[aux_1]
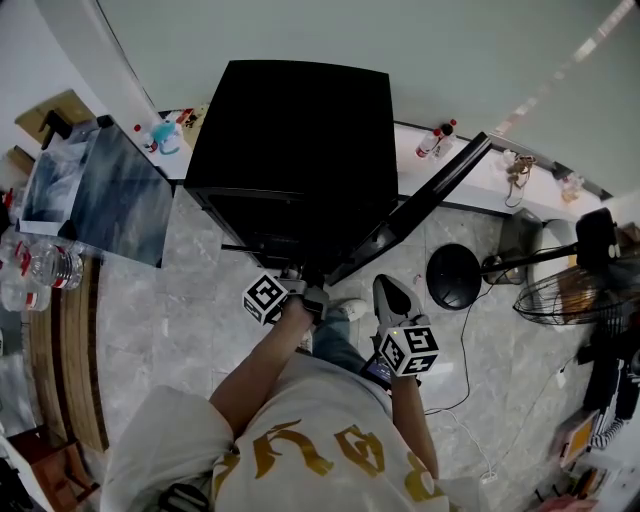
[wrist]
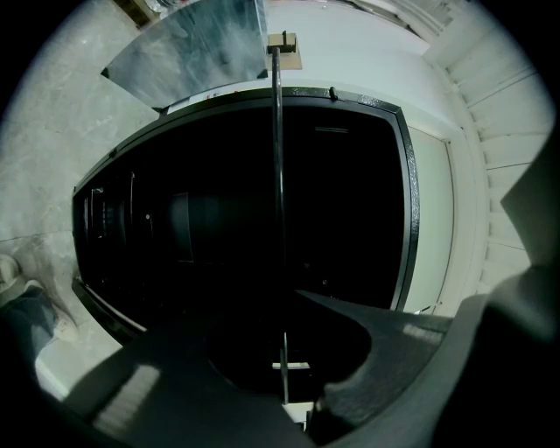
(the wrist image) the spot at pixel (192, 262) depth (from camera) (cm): 43.4
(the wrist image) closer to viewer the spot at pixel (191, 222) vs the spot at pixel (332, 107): spot at pixel (332, 107)
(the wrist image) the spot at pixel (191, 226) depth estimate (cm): 41.9
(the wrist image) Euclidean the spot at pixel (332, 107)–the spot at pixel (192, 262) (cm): 57.5
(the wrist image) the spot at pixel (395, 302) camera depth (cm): 12.9
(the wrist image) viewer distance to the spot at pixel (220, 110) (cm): 12.1
